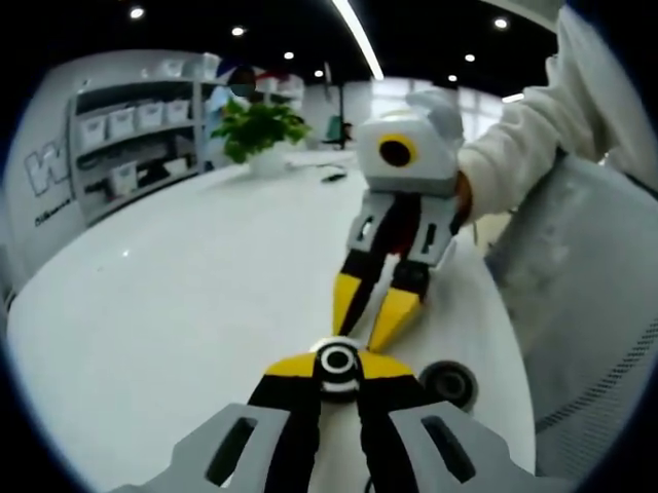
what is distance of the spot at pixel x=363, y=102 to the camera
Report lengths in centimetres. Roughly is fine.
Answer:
I'd say 412 cm.
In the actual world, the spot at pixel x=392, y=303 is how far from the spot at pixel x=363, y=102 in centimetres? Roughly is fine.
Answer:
~534 cm
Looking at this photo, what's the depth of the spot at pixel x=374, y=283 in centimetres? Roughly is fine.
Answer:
Depth: 17 cm.
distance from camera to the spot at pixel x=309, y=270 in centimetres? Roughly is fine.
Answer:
Close to 24 cm.
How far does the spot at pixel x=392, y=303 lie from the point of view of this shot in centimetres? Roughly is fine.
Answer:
I'd say 13 cm.
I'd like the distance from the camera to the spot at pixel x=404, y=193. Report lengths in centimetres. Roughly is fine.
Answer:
Estimated at 17 cm.
